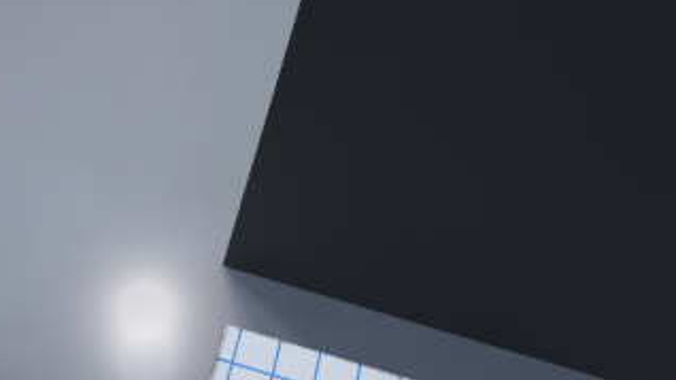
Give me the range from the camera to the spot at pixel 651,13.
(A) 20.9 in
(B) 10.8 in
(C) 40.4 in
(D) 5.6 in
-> A
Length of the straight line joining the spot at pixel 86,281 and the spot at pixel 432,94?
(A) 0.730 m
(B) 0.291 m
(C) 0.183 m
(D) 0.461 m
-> A
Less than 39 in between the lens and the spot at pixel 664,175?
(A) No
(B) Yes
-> B
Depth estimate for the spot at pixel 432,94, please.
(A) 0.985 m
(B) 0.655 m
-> B
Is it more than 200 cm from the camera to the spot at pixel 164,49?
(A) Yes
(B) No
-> B
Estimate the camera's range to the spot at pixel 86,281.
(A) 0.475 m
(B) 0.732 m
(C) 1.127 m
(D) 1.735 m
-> C
